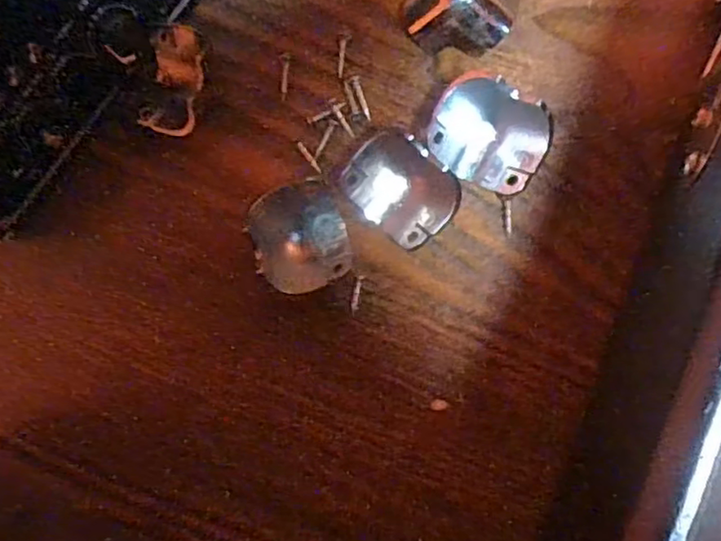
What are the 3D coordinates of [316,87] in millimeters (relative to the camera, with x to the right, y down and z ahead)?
(-15, -63, 227)

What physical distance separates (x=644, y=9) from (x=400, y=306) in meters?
0.12

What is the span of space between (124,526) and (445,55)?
0.876ft

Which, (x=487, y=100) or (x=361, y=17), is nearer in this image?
(x=487, y=100)

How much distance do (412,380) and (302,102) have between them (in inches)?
4.04

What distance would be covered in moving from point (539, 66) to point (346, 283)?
0.312 feet

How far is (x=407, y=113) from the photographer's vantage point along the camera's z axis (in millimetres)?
222

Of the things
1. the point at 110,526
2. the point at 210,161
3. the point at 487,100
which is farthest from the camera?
the point at 110,526

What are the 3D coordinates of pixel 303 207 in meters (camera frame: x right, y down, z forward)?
(-0.019, -0.021, 0.222)

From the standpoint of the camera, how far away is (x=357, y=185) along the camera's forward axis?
21.3cm

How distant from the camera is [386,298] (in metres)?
0.22

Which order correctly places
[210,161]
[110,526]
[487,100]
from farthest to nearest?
[110,526], [210,161], [487,100]

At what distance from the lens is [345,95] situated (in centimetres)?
22.5

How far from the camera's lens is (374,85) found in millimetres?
225

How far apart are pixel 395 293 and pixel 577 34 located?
102mm

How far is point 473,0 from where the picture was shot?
0.21 m

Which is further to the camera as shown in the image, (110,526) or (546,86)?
(110,526)

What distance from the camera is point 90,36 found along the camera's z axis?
215 millimetres

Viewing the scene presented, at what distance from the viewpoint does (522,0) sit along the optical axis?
21.6 centimetres

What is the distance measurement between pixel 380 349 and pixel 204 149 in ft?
0.30

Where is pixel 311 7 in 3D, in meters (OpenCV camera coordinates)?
(-0.017, -0.092, 0.231)

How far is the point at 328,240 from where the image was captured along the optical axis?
0.22 meters

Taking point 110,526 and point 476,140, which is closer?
point 476,140
